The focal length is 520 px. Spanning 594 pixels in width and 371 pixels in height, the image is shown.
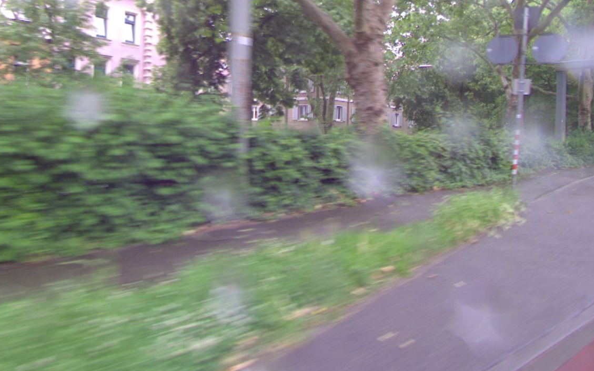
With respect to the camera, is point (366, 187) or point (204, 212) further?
point (366, 187)

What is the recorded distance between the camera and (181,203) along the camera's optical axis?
734cm

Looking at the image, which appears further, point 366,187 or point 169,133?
point 366,187

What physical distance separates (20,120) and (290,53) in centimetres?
1742

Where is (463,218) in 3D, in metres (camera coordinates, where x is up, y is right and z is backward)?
(-0.45, 2.46, -8.45)

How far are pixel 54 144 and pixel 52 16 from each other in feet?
46.5

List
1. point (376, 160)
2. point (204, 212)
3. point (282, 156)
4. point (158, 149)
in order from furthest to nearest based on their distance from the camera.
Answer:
point (376, 160), point (282, 156), point (204, 212), point (158, 149)

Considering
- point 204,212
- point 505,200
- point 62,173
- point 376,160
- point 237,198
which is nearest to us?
point 62,173

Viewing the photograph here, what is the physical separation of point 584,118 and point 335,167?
24.7 metres

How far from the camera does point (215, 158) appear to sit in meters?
7.64

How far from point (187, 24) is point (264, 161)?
15228 millimetres

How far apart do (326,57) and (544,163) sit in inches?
407

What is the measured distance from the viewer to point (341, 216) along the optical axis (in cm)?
915

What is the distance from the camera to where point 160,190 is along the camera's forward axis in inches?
272

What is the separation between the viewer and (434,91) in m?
45.6

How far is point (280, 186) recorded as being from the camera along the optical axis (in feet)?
29.7

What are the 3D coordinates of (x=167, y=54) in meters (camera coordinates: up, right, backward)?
(6.43, -6.59, -25.74)

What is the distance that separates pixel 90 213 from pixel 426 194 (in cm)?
782

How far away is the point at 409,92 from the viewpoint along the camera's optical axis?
46.0m

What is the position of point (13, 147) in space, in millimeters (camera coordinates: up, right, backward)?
(372, -2981, -5149)

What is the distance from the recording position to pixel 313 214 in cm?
914

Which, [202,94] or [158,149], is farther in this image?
[202,94]

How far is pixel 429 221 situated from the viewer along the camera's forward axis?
27.5 ft
